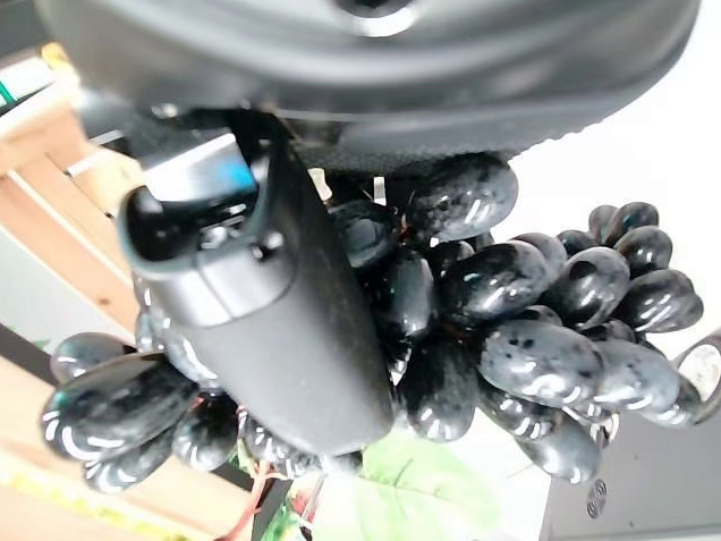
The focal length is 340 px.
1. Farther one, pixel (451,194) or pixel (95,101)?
Pixel (451,194), I'd say.
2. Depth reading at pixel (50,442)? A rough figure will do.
I'd say 7 cm.
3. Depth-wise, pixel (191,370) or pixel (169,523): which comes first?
The closer one is pixel (191,370).
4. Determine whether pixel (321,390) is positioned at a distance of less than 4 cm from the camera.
No.
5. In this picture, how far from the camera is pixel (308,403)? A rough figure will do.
The depth is 7 cm.
